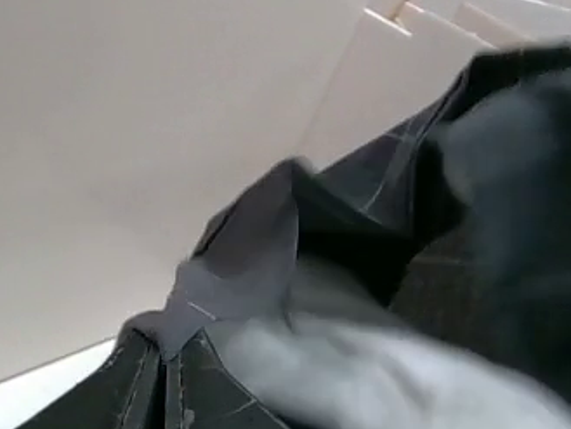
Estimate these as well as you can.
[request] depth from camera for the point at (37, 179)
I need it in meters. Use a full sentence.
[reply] From the viewpoint of this photo, the point at (37, 179) is 0.642 meters away.
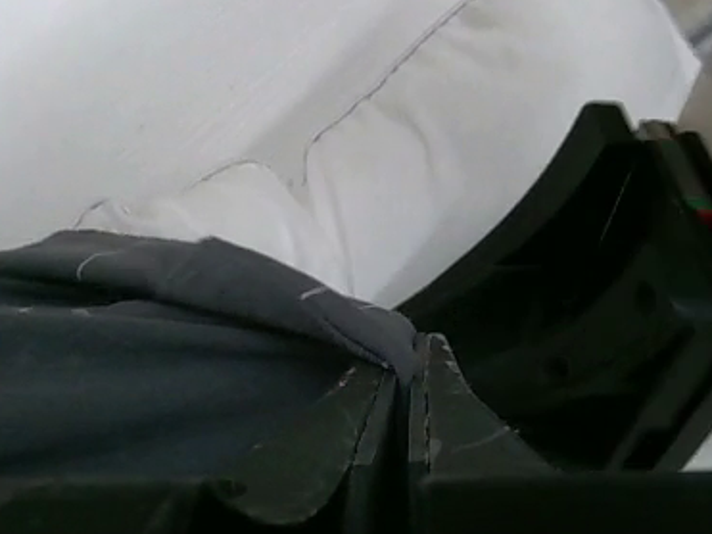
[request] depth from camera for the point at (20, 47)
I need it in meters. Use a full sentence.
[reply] From the viewpoint of this photo, the point at (20, 47) is 0.500 meters away.
